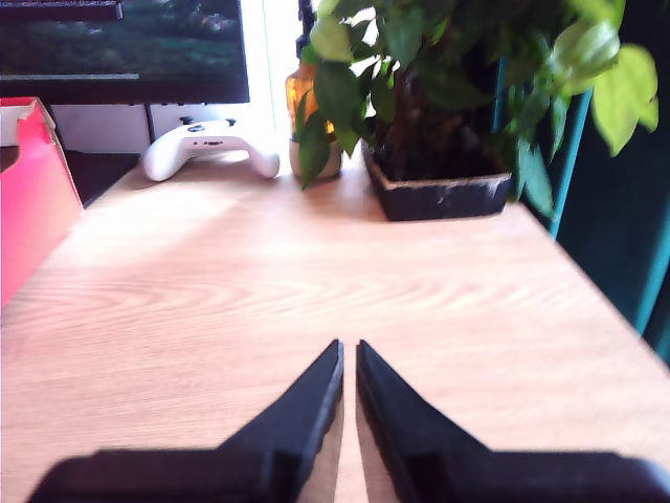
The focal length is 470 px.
Query: Measure pixel (269, 424) to the controller @ (209, 147), straight line.
Options: 0.524 meters | 0.083 meters | 0.283 meters | 0.153 meters
Result: 0.524 meters
Query: Which of pixel (6, 86) and the controller @ (209, 147) is at the front, depth-wise?
Options: the controller @ (209, 147) | pixel (6, 86)
Result: pixel (6, 86)
Query: Need depth of the plant @ (440, 93) from the camera.
Options: 0.631 meters | 0.424 meters | 0.939 meters
Result: 0.424 meters
Query: What's the camera depth reading for pixel (364, 105)?
Options: 0.216 meters | 0.472 meters
Result: 0.472 meters
Query: Straight-line distance, pixel (528, 148) to the plant @ (440, 93)?
Options: 0.039 meters | 0.220 meters | 0.070 meters | 0.124 meters
Result: 0.124 meters
Query: How far is pixel (528, 148) from me, looking through this camera?
Options: 0.485 meters | 0.106 meters | 0.176 meters | 0.292 meters
Result: 0.485 meters
Query: Determine the distance from pixel (427, 274) to pixel (364, 105).
Options: 0.087 meters | 0.191 meters
Result: 0.191 meters
Query: Need depth of pixel (427, 274) from the camera.
Options: 0.383 meters | 0.604 meters
Result: 0.383 meters
